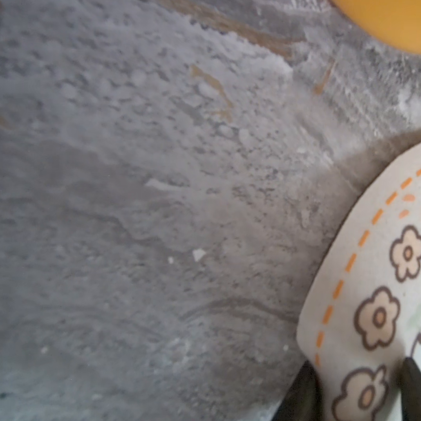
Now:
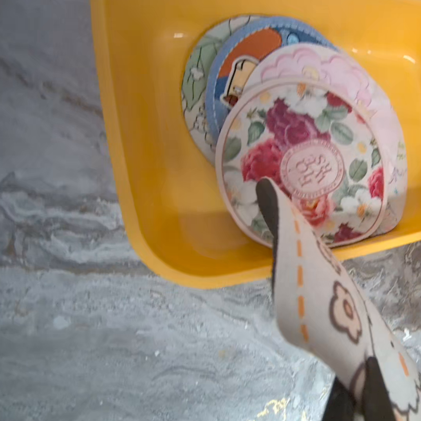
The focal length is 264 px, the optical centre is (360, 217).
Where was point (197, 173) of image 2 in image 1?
out of view
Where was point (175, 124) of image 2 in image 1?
out of view
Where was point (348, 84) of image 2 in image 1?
out of view
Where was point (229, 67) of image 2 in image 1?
out of view
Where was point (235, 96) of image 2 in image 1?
out of view
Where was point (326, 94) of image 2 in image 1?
out of view
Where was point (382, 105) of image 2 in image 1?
out of view
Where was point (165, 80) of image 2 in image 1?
out of view
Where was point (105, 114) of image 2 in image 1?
out of view
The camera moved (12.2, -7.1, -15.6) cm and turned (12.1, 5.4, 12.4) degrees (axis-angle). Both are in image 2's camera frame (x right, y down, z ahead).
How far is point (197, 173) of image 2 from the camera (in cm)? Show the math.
Match in image 1: out of view, so can't triangulate
Estimated depth ≈ 24.8 cm
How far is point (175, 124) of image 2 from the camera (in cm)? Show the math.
Match in image 1: out of view, so can't triangulate
Estimated depth ≈ 24.5 cm
